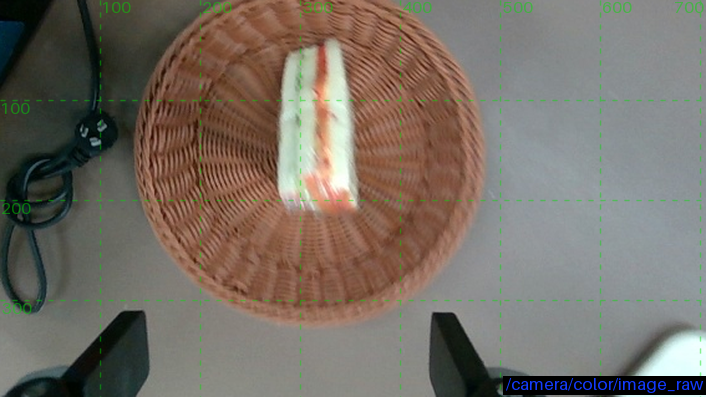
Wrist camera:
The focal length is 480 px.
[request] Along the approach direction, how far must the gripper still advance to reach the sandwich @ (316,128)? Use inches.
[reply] 7.8
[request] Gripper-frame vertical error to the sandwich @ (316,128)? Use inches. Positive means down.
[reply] -1.8
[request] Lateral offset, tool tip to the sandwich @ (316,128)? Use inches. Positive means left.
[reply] -0.2
